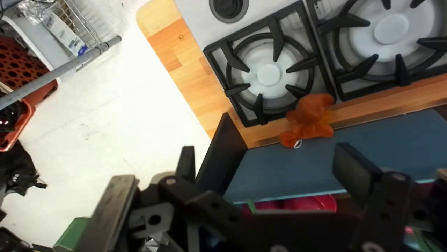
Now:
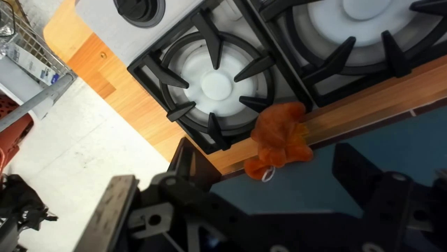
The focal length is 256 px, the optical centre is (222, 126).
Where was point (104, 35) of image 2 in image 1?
[192, 22]
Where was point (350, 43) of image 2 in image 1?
[374, 58]
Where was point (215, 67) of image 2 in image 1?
[275, 60]
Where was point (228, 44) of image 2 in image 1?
[287, 45]
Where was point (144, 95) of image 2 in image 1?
[204, 73]
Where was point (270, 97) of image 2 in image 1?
[308, 88]
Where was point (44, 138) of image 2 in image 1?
[53, 105]
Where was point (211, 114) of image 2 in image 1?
[259, 95]
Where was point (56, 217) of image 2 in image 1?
[45, 185]
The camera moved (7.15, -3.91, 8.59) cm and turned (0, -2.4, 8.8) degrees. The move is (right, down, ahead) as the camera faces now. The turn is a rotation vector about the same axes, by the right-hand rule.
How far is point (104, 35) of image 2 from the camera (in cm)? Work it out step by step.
Match in image 1: (192, 22)
Lens distortion: small
Corrected for the turn = (192, 22) rotated by (0, 2.4, -8.8) degrees = (187, 28)
Shift in x = 187 − 104 = 83 px
Pixels from centre = 187 − 222 = -35 px
Depth = (focal length × move right − pixels from centre × move ahead) ÷ shift = (256 × 7.15 − (-35) × 8.59) ÷ 83 = (1830.4 − (-300.65)) ÷ 83 = 2131.05 ÷ 83 = 25.7 cm
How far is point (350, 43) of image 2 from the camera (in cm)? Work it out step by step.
Match in image 1: (374, 58)
Lens distortion: small
Corrected for the turn = (374, 58) rotated by (0, 2.4, -8.8) degrees = (376, 32)
Shift in x = 376 − 350 = 26 px
Pixels from centre = 376 − 222 = 154 px
Depth = (focal length × move right − pixels from centre × move ahead) ÷ shift = (256 × 7.15 − 154 × 8.59) ÷ 26 = (1830.4 − 1322.86) ÷ 26 = 507.54 ÷ 26 = 19.5 cm
